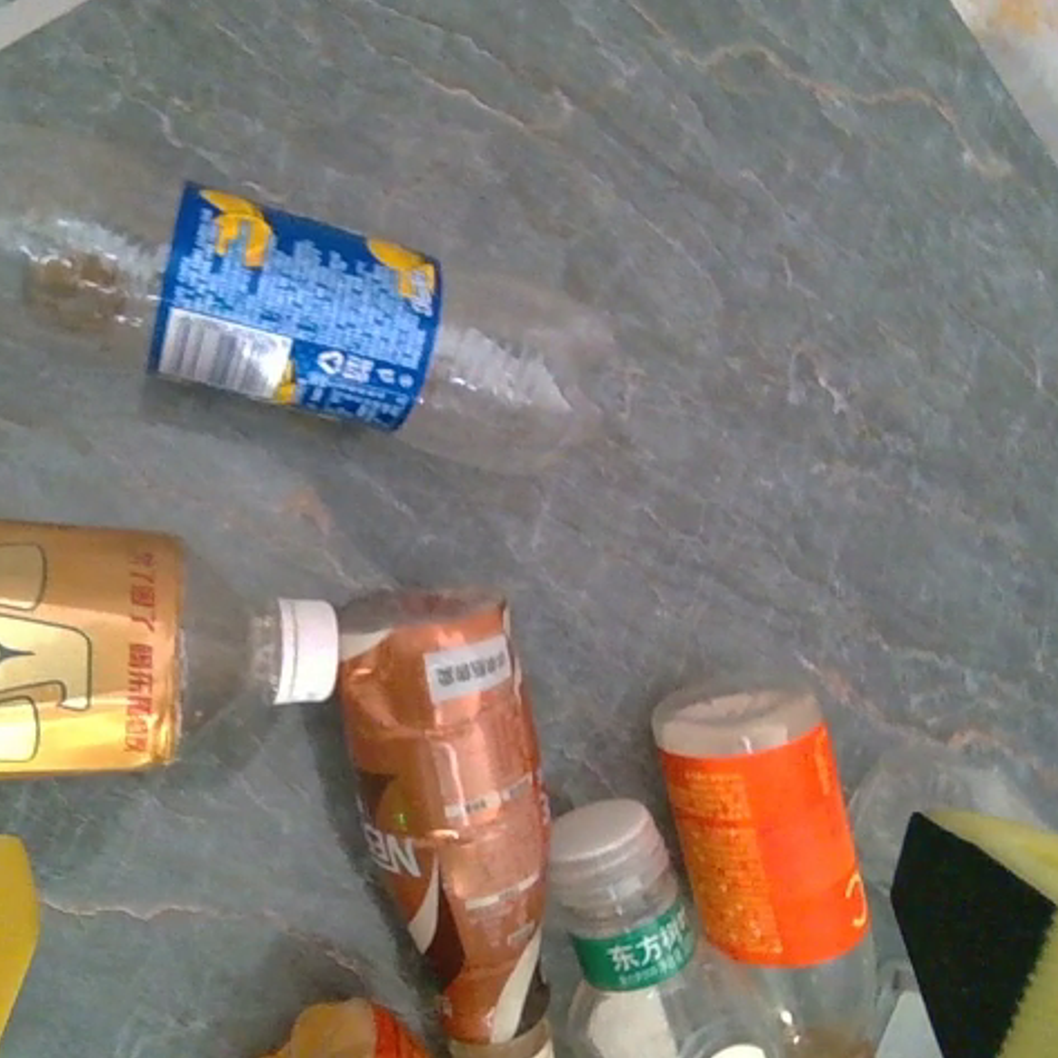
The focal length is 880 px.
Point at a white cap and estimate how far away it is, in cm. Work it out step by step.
Pixel: (309, 658)
Endpoints: (307, 701), (309, 601)
Span in the image = √((309 − 307)² + (701 − 601)²) = 100 px
Actual span ≈ 2.9 cm
Depth = focal length × actual span ÷ span in the image = 880 × 2.9 ÷ 100 = 25.5 cm
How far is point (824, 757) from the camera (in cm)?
29.2
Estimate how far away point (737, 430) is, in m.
0.368
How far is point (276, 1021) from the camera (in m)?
0.278
